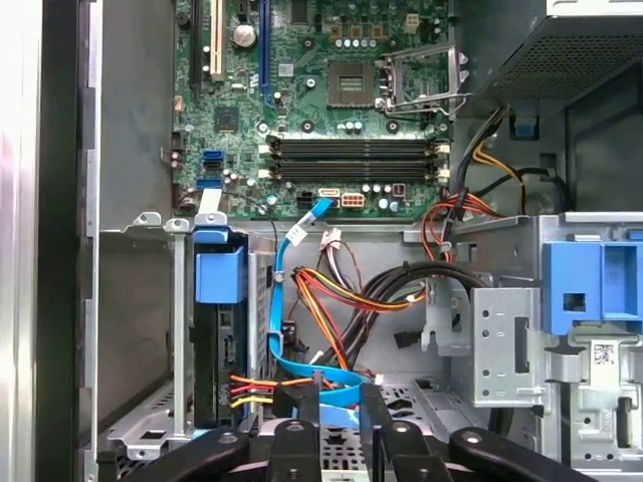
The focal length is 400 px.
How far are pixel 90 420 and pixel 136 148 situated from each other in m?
0.189

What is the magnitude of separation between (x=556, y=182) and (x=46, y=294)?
15.29 inches

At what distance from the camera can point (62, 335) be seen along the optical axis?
0.634ft

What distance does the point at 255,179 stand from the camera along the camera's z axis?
0.350 metres

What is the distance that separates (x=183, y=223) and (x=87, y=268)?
0.172 ft

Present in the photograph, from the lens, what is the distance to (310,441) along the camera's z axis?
4.01 inches

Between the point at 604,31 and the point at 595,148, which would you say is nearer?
the point at 604,31

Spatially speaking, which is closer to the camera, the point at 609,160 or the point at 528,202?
the point at 609,160

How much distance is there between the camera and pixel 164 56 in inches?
13.40

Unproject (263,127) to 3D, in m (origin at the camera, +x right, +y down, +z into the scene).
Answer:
(-0.051, -0.105, 0.349)

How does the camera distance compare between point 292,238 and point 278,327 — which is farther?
point 292,238

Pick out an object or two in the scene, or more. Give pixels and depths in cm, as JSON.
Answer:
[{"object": "disk", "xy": [213, 351], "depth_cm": 21.1}, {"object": "blue clip", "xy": [219, 276], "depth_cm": 20.9}]

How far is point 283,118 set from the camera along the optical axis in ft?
1.153

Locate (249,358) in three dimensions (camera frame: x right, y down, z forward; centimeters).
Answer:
(-3.9, 6.2, 21.7)

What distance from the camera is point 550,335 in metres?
0.200

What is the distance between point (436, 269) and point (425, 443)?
0.664 ft

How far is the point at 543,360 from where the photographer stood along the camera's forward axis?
20.0cm

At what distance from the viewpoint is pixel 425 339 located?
303mm
